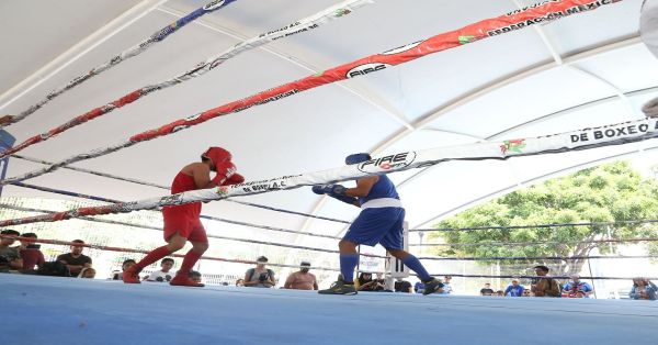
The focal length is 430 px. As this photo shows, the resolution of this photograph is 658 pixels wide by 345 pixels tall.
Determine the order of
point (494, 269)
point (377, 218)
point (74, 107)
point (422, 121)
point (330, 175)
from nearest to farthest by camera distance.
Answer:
point (330, 175), point (377, 218), point (74, 107), point (422, 121), point (494, 269)

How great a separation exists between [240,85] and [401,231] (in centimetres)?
378

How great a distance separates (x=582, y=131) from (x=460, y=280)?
1304cm

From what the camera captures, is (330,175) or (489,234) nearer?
(330,175)

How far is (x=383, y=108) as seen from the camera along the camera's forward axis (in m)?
7.00

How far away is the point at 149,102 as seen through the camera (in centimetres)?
632

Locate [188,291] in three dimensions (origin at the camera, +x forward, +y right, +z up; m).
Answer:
(2.07, -0.67, -0.57)

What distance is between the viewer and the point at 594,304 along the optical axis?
2.68 metres

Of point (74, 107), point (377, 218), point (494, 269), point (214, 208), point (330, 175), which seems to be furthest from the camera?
point (494, 269)

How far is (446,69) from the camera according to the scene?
20.7 ft

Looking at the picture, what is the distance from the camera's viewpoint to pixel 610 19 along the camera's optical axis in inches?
211

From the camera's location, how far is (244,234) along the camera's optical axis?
14898 mm

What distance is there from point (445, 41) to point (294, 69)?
500 cm

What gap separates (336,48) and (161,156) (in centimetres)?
361

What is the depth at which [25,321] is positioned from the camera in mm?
667

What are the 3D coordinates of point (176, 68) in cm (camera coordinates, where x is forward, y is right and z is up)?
(587, -208, 141)

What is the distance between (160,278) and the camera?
193 inches

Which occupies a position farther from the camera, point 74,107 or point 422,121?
point 422,121

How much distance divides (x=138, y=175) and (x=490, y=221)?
11.3 m

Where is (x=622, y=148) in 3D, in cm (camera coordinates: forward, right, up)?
(823, 558, 45)

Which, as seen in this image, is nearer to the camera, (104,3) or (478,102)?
(104,3)

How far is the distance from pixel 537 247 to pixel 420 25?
11519 mm

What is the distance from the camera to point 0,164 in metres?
3.57
